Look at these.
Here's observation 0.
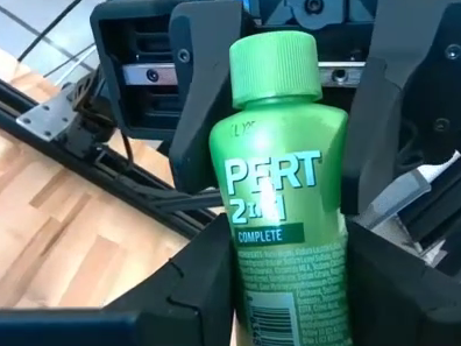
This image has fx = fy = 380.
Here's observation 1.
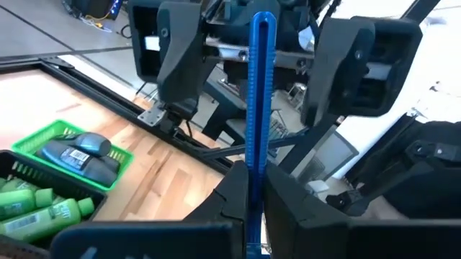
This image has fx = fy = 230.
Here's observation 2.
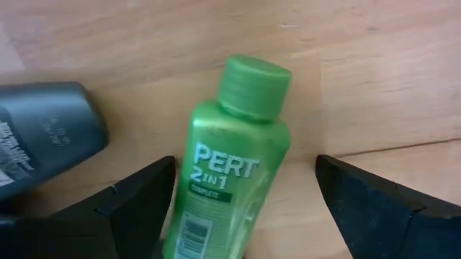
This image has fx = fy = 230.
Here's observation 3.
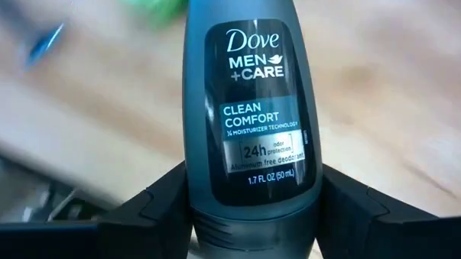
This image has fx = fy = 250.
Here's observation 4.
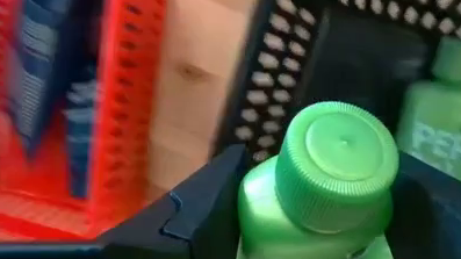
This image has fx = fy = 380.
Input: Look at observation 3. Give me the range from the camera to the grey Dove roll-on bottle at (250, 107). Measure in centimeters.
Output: 7.2
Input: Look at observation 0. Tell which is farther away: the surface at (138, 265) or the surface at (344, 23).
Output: surface at (138, 265)
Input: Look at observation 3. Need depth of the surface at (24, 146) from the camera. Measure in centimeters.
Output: 22.5
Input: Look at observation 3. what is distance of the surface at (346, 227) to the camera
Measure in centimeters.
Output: 7.0
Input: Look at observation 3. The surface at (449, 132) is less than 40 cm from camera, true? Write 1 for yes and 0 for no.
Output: 1
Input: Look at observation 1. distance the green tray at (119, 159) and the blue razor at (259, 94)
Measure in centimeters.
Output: 43.3
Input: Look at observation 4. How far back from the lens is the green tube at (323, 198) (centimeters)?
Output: 7.7
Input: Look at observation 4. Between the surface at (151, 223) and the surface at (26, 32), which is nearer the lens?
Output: surface at (151, 223)
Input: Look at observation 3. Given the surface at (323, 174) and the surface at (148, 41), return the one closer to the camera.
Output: surface at (323, 174)
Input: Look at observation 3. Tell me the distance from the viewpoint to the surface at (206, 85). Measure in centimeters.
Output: 7.4
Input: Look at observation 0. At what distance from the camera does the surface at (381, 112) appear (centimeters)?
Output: 9.2
